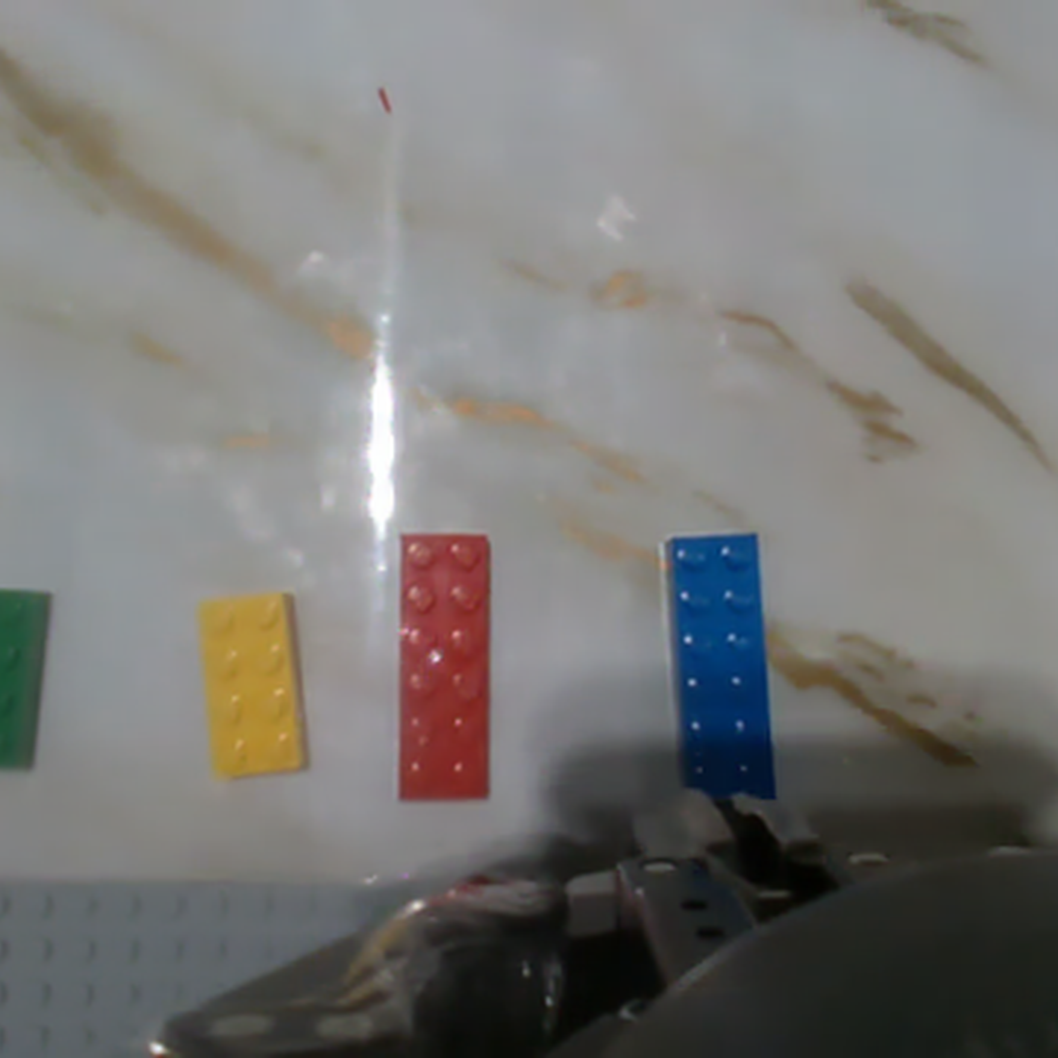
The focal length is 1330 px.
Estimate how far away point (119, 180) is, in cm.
25.5
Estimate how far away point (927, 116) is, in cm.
25.6
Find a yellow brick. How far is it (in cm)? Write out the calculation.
Position in the image: (248, 630)
Edge pixels: (243, 599), (259, 771)
Size in the image = √((259 - 243)² + (771 - 599)²) = 173 px
Real size ≈ 3.2 cm
Depth = focal length · real size / size in the image = 1330 · 3.2 / 173 = 24.6 cm
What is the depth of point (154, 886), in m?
0.246
